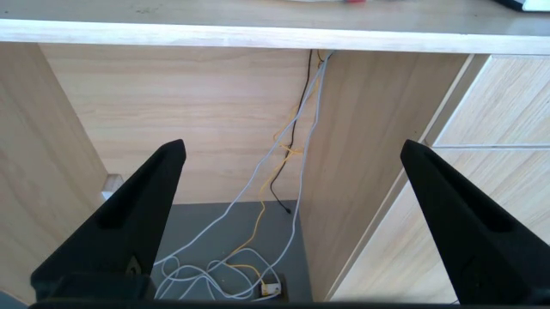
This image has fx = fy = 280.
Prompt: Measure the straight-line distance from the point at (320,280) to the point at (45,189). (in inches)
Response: 31.1 inches

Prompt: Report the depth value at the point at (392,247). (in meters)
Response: 0.569 meters

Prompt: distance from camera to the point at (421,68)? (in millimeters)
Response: 386 millimeters

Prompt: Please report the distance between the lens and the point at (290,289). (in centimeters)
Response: 101.6 centimeters

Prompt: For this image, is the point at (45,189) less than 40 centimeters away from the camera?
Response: no

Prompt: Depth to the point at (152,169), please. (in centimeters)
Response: 10.3 centimeters

